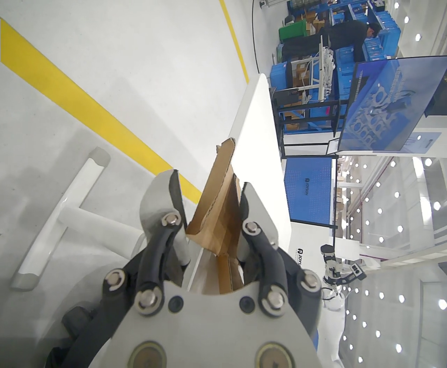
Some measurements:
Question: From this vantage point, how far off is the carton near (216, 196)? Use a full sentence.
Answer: The camera sees the carton near (216, 196) at a depth of 11.9 centimeters.

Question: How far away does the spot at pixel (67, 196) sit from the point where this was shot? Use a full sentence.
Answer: The spot at pixel (67, 196) sits 51.3 centimeters from the camera.

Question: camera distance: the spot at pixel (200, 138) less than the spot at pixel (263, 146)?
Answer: No

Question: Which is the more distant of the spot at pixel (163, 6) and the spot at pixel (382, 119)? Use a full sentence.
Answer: Out of the spot at pixel (163, 6) and the spot at pixel (382, 119), the one further from the camera is the spot at pixel (382, 119).

